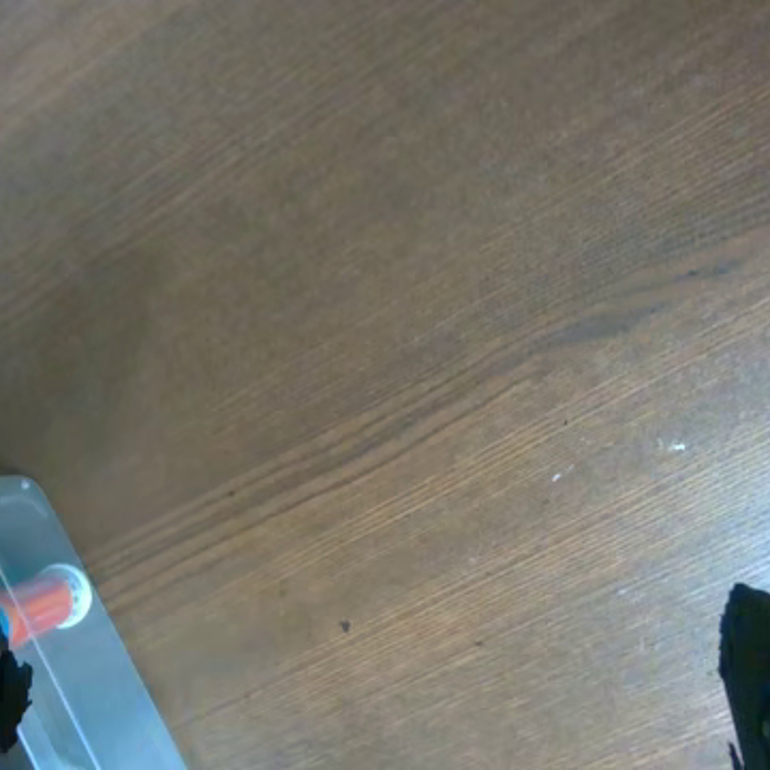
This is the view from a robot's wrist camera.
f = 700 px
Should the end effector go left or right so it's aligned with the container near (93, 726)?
I'm going with left.
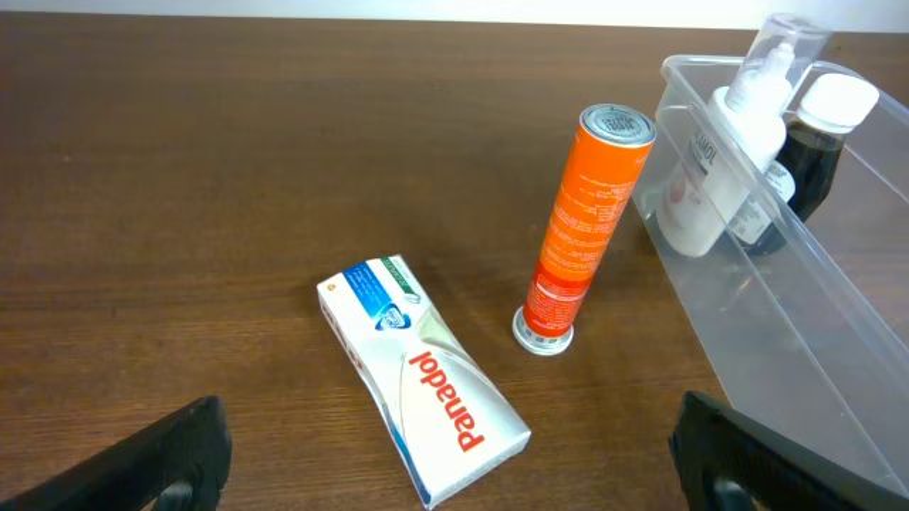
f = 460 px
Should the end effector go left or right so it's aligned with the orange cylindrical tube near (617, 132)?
I'm going with right.
